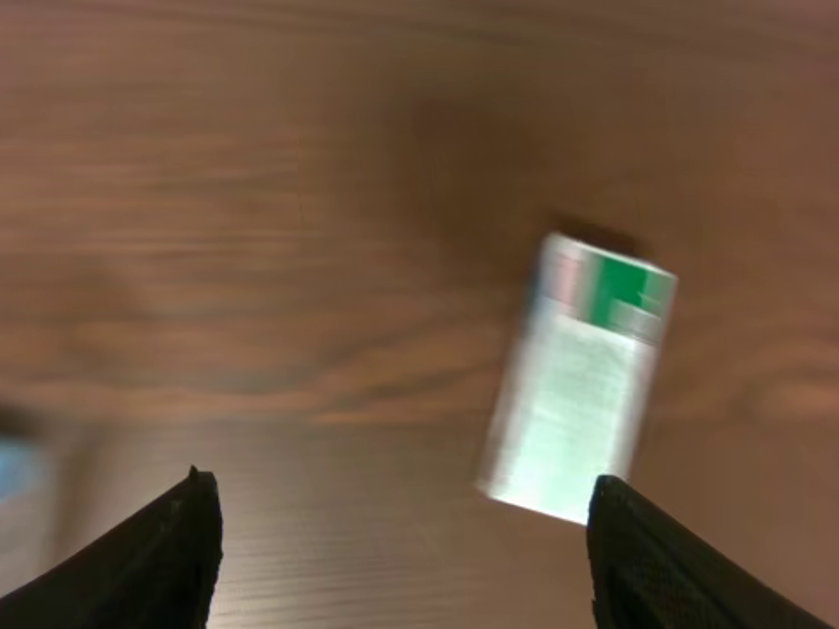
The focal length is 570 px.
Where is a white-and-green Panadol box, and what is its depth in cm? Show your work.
Pixel: (567, 421)
Opposite edges: (542, 511), (615, 254)
Apparent size = sqrt((615 - 542)^2 + (511 - 254)^2) = 267 px
Real size ≈ 11.7 cm
Distance from the camera = focal length * real size / apparent size = 570 * 11.7 / 267 = 25.0 cm
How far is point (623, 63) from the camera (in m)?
0.293
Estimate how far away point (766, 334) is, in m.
0.288
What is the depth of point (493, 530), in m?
0.264
